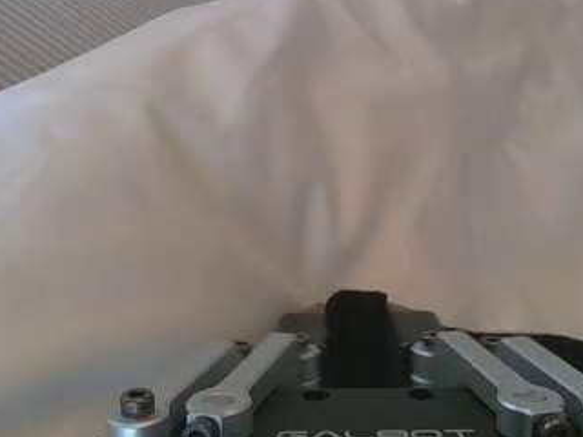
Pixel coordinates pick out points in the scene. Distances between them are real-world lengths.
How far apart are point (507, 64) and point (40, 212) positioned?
0.360 metres

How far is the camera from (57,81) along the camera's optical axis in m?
0.218

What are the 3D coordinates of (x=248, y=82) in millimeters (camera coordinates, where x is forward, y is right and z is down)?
(247, -15, -47)

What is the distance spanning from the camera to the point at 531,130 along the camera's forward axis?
1.343 ft

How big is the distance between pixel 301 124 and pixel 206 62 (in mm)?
40

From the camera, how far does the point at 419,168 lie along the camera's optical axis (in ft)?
0.972

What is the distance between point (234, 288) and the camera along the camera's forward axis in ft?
0.592

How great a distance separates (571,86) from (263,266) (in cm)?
37.8

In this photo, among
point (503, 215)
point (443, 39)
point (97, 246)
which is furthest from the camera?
point (443, 39)

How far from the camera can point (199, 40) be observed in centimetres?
26.5

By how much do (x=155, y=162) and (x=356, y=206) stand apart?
0.080 metres

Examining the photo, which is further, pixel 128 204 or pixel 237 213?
pixel 237 213

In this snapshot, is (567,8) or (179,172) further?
(567,8)

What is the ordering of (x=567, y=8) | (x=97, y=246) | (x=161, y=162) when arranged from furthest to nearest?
(x=567, y=8), (x=161, y=162), (x=97, y=246)

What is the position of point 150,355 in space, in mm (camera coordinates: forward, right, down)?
(151, -29, 28)

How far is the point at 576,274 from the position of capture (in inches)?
12.90

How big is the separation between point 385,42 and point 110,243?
229 mm

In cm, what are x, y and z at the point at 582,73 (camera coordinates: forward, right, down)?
(52.7, 21.9, -10.9)

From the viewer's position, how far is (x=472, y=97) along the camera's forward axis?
0.381m

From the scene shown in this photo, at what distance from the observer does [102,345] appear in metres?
0.145

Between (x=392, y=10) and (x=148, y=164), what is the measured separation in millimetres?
240

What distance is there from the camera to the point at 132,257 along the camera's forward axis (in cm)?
16.5

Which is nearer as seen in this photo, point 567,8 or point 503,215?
point 503,215
